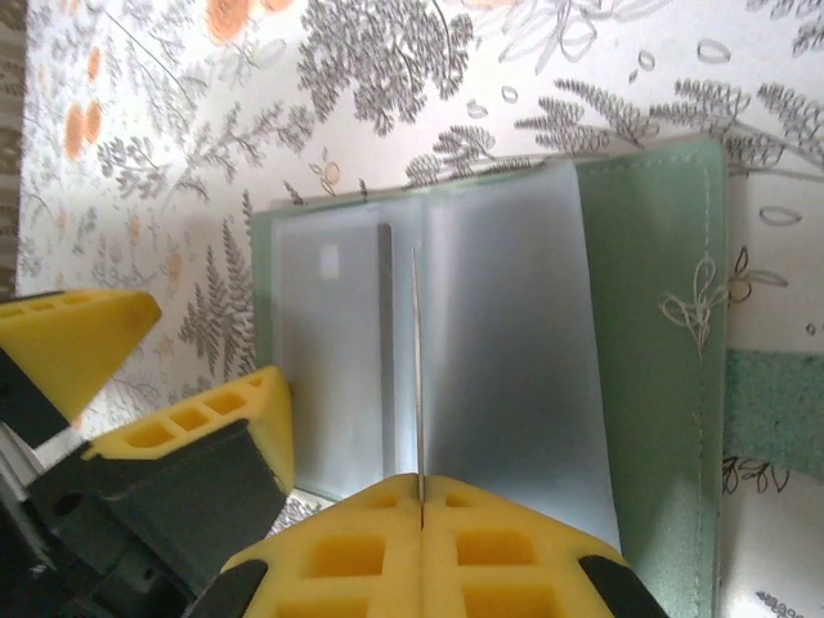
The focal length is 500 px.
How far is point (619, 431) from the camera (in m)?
0.113
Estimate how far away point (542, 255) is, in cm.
11.5
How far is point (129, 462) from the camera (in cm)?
12.2
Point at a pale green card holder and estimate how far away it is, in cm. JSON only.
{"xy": [653, 205], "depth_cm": 11.0}
